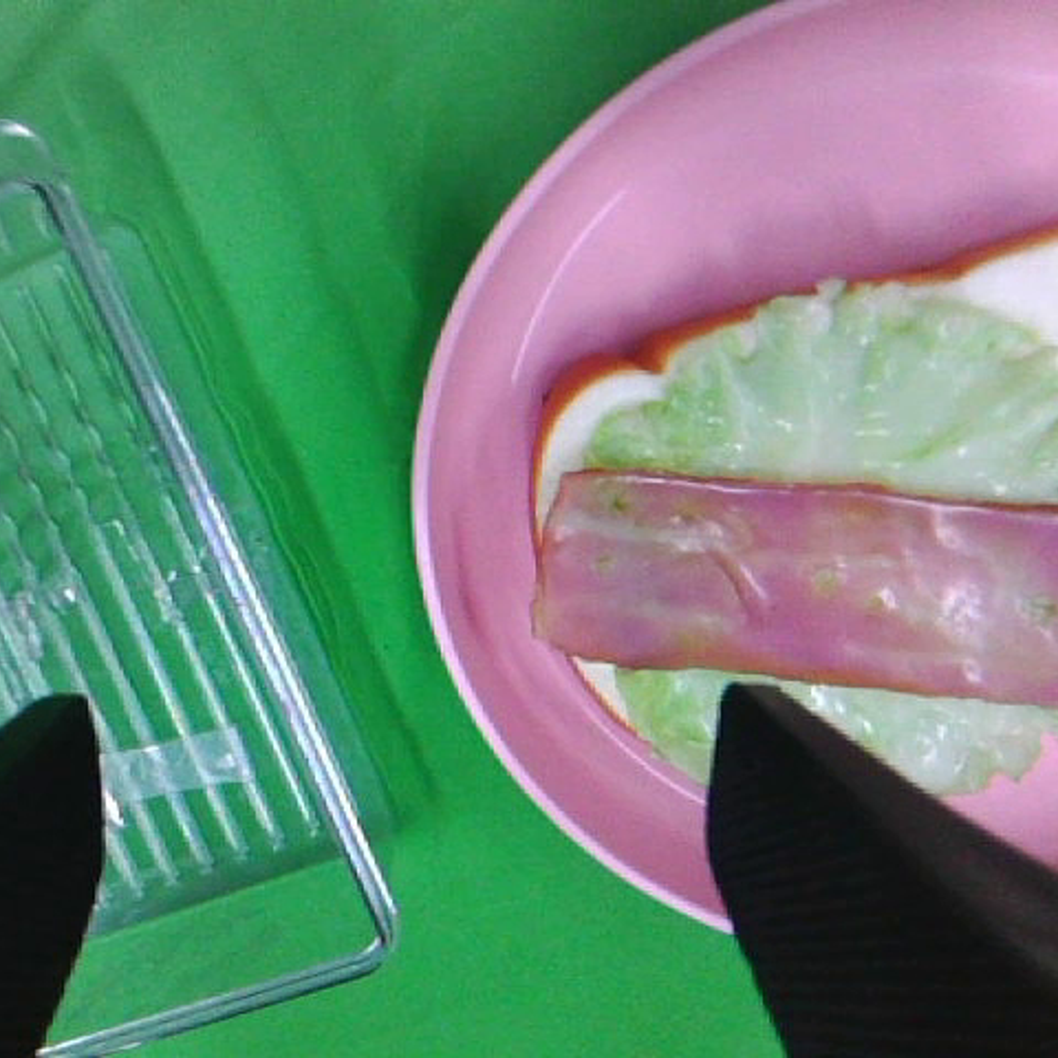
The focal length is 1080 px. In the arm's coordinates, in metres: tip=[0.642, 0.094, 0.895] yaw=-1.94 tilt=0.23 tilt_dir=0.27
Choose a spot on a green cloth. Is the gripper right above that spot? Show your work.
Green cloth: pixel (344, 144)
Where the gripper would land: (469, 517)
Offset right in the picture ≈ -0.033 m
Offset up in the picture ≈ 0.085 m
Picture right, in the arm's axes = (cos(yaw), sin(yaw)) = (cos(-1.94), sin(-1.94)) = (-0.361, -0.933)
Picture up, in the arm's axes = (-sin(yaw), cos(yaw)) = (0.933, -0.361)
Move = offset right × picture right + offset up × picture up = -0.033 × (-0.361, -0.933) + 0.085 × (0.933, -0.361) = (0.091, 0.000) m
Target = tip + move = (0.642, 0.094) + (0.091, 0.000) = (0.733, 0.094) m
Distance to move = √(0.091² + 0.000²) = 0.091 m
Lined up (within 0.02 m)? 0.091 ≥ 0.02, so no
